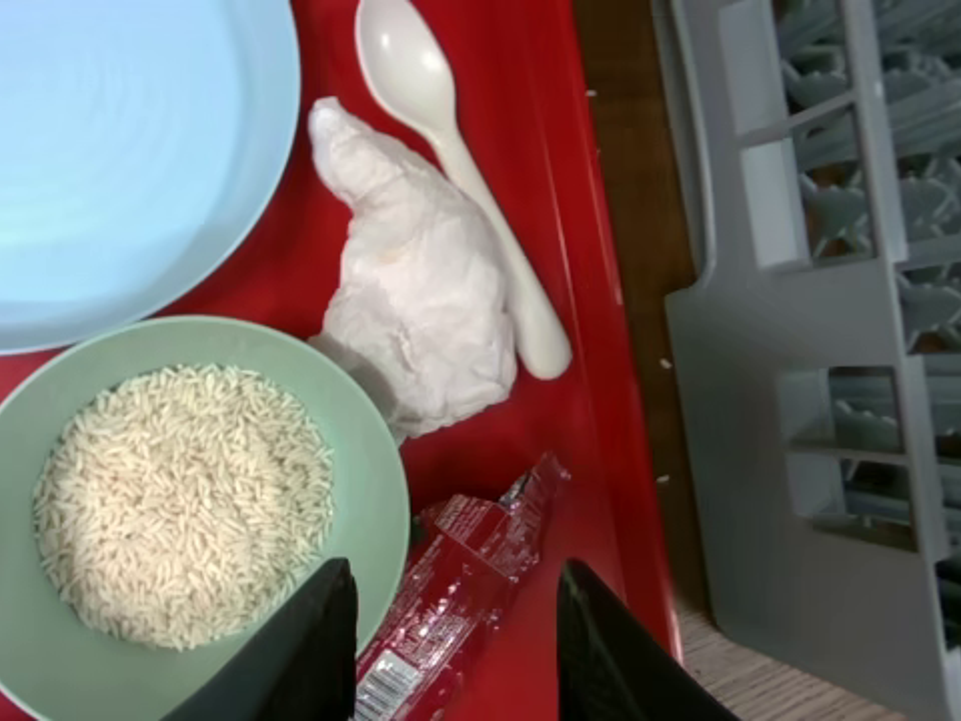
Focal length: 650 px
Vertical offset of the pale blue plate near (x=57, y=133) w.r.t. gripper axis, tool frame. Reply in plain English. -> Offset is 0.047 metres up.
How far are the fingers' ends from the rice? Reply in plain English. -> 0.140 metres, roughly.
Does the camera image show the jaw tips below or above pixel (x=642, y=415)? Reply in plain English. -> In the camera image, the jaw tips are below pixel (x=642, y=415).
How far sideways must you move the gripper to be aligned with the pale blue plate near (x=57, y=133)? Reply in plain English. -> 0.131 metres to the left, approximately.
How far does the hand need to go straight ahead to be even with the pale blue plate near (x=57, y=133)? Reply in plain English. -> The pale blue plate near (x=57, y=133) is 0.150 metres ahead.
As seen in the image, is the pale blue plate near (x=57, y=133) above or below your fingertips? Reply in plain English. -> The pale blue plate near (x=57, y=133) appears above the fingertips in the image.
